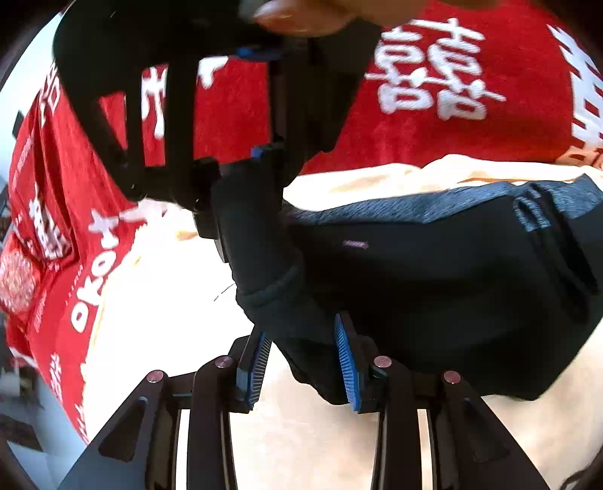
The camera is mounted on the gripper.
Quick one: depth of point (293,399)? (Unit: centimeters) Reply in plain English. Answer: Around 16.4 cm.
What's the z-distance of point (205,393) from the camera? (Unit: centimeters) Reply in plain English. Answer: 6.0 cm or so.
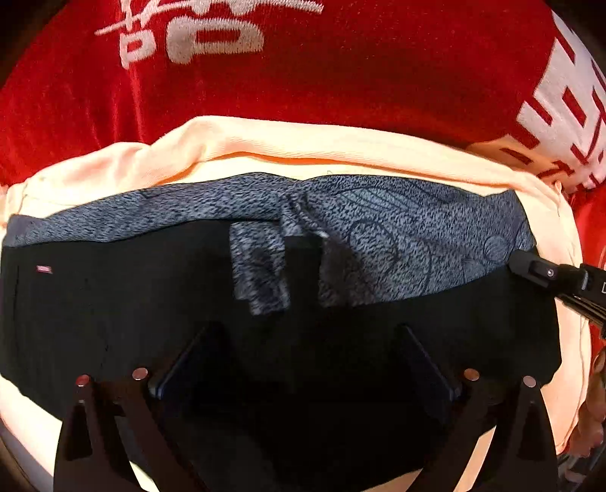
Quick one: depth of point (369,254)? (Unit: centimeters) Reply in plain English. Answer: Around 14.2 cm.
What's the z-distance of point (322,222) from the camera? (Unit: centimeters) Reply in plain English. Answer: 14.4 cm or so.
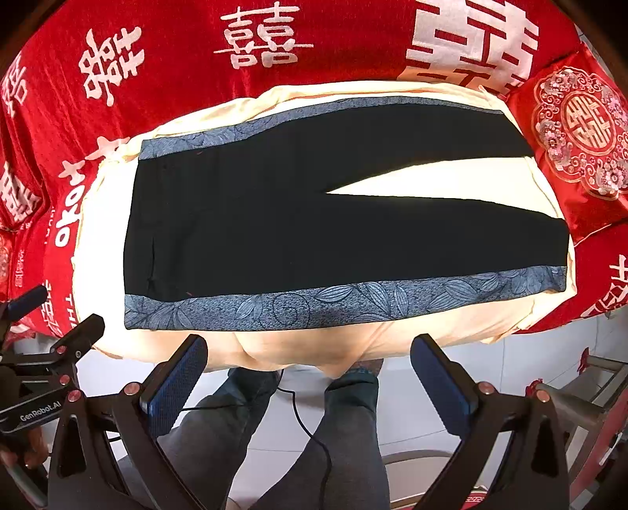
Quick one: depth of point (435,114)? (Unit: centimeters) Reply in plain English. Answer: Around 33.4 cm.
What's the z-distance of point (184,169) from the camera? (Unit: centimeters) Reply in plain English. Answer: 37.2 cm or so.
